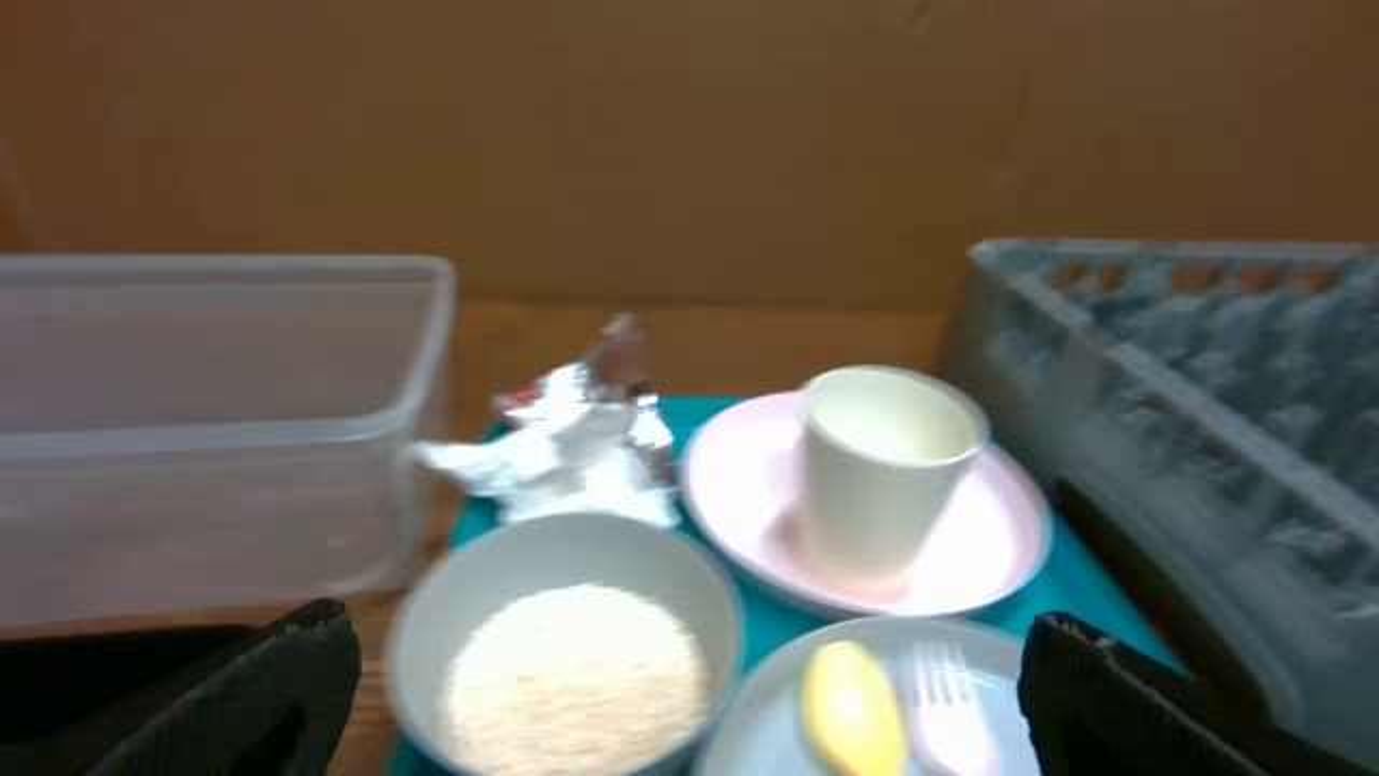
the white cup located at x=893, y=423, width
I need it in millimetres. around 62 millimetres
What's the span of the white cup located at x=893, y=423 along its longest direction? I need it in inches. around 3.9 inches
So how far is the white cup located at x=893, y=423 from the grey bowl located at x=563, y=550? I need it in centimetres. around 16.4 centimetres
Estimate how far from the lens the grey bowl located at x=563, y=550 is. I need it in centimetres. around 29.8 centimetres
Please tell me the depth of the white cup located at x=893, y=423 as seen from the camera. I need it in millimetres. around 336 millimetres
